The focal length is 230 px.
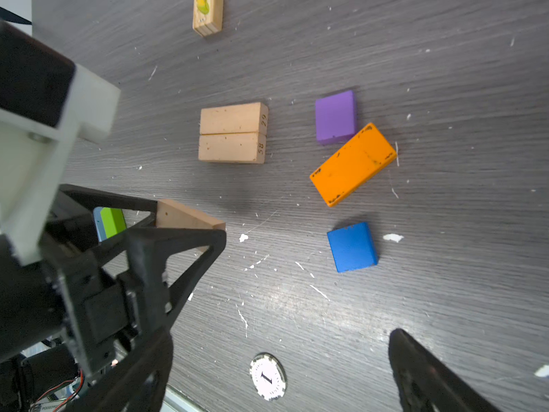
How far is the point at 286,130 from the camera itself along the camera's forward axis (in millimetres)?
211

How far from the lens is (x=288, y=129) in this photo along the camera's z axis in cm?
21.0

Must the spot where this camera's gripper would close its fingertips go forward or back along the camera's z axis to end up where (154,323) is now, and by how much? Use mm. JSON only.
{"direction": "forward", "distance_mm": 29}

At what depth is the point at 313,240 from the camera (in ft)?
0.65

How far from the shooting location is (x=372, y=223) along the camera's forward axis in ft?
0.57

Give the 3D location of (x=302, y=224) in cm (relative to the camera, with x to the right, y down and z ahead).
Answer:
(2.5, 1.6, 20.3)

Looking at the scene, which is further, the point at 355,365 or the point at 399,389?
the point at 355,365

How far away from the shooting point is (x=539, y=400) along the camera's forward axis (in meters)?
0.13

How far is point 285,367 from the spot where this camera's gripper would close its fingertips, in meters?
0.15

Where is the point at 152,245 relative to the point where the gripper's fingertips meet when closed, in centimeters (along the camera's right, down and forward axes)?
(-6.0, -3.3, 1.9)

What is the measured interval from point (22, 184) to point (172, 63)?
24.0 cm

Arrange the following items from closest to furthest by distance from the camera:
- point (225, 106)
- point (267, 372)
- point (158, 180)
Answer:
point (267, 372) → point (225, 106) → point (158, 180)

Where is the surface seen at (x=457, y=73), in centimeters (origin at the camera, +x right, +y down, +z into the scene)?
(12.0, -8.1, 14.8)

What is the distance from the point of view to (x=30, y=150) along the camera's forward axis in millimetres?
107

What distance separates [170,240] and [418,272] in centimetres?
16.3

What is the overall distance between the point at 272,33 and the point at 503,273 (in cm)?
25.0

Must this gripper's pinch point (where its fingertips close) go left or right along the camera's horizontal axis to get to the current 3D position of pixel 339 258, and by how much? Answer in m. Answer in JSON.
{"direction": "right", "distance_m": 0.047}

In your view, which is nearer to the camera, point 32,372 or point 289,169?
point 289,169

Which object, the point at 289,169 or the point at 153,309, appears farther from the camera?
the point at 289,169

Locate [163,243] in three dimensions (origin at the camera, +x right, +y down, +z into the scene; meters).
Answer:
(-0.056, 0.018, 0.119)

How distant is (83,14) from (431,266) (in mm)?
600

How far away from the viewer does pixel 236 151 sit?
22.1cm

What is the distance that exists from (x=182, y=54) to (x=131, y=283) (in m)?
0.27

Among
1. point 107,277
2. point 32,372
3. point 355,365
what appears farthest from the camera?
point 32,372

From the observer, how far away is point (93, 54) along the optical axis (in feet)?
1.27

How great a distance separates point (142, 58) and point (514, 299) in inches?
17.45

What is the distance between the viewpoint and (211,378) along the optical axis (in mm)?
258
